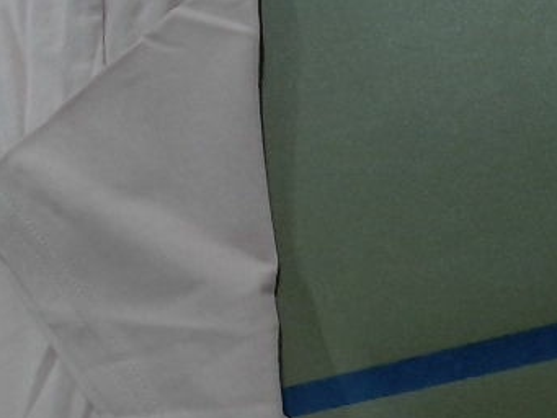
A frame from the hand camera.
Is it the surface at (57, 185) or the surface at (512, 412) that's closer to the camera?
The surface at (512, 412).
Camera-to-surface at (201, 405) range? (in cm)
24.8 cm.
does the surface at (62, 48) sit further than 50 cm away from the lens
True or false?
False.
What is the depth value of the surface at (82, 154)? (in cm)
27.6 cm.
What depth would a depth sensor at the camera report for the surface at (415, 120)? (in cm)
25.2 cm.
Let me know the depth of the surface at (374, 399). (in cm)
24.5 cm.
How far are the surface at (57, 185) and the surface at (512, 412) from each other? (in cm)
17.1 cm.
